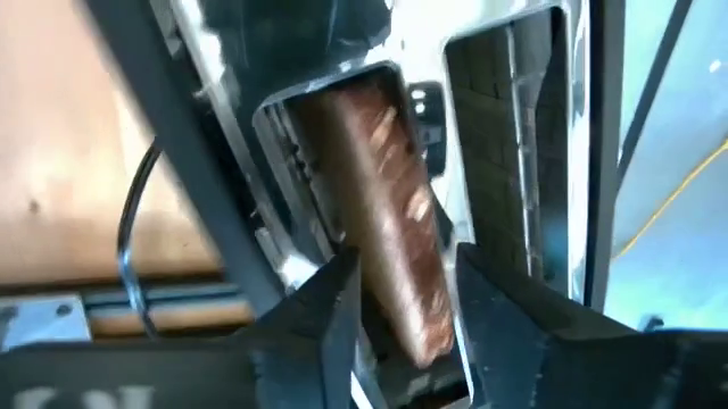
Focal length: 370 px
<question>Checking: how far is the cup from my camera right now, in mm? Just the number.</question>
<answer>Not visible</answer>
<question>What distance separates the toast slice from the camera, in mm? Just the number.</question>
<answer>98</answer>
